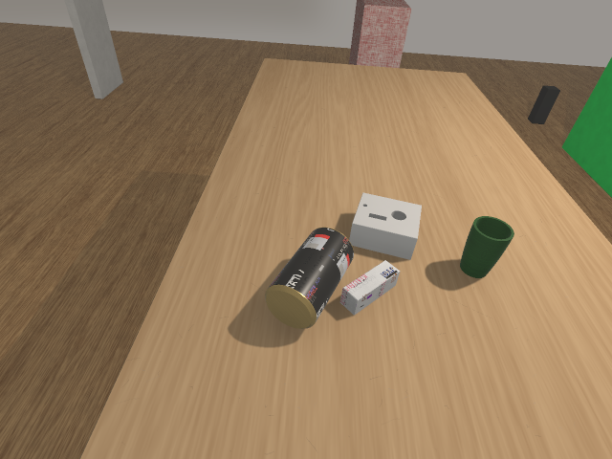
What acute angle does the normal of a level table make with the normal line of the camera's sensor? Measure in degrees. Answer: 50
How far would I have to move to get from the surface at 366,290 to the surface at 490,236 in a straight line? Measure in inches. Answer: 7.9
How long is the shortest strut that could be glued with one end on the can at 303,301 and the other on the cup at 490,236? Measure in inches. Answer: 6.1
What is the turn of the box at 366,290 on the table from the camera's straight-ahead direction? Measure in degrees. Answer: 47
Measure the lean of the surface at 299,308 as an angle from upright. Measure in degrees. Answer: 0
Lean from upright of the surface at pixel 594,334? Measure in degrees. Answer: 90
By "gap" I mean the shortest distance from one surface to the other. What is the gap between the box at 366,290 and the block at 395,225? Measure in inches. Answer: 1.7
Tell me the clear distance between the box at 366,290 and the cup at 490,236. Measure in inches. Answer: 4.0
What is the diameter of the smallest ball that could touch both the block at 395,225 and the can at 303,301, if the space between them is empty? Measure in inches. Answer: 1.9
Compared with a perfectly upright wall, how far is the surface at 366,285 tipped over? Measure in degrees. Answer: 89
